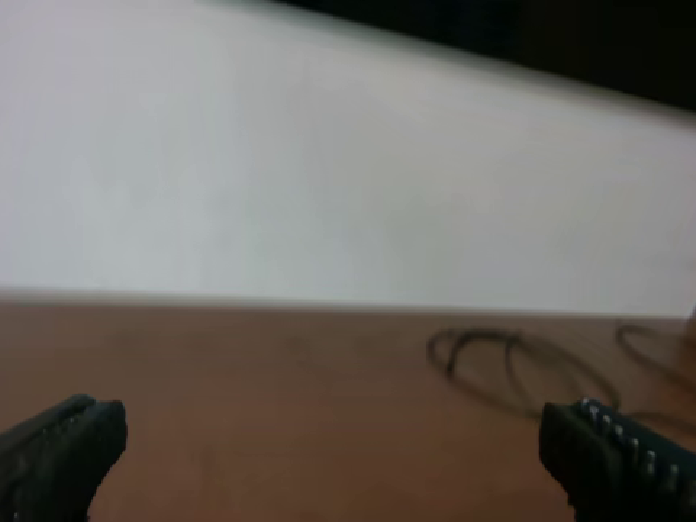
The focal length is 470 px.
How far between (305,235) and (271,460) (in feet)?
1.058

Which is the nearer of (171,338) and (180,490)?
(180,490)

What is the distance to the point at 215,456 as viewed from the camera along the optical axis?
15.69 inches

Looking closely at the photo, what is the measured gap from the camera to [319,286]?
27.29 inches

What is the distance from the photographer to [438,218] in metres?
0.715

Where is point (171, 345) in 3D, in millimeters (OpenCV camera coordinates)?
(-201, 97, 531)

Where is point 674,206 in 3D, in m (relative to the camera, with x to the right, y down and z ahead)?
(0.595, -0.099, 0.865)

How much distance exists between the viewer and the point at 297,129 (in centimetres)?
59.4

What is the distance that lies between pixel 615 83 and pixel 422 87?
0.345 metres

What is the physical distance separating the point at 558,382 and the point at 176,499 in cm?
50.4

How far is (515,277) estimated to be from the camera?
811 millimetres

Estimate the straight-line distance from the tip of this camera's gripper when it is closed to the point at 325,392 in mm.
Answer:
434

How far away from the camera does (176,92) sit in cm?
53.1

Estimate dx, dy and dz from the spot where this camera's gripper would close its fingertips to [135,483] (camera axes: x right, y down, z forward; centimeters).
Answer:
(-16.1, 13.8, 26.1)

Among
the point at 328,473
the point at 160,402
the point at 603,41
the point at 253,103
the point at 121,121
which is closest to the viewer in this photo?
the point at 328,473

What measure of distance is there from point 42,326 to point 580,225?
80.9cm

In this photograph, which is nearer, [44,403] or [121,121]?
[44,403]

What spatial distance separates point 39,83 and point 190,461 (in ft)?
1.369

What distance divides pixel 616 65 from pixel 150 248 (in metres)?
0.741

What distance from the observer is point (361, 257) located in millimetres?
697

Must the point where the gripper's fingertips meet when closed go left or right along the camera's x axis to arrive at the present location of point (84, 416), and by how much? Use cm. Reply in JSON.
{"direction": "left", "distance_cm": 4.8}

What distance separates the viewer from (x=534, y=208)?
76.8 centimetres

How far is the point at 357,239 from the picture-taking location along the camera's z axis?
0.684 metres

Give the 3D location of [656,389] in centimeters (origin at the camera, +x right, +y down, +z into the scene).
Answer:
(44.0, 18.4, 67.9)

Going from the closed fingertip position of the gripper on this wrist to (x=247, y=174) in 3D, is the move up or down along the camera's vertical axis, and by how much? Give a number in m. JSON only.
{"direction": "up", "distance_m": 0.143}

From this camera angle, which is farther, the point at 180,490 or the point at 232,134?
the point at 232,134

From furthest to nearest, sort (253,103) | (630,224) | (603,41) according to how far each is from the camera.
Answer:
(630,224) > (603,41) > (253,103)
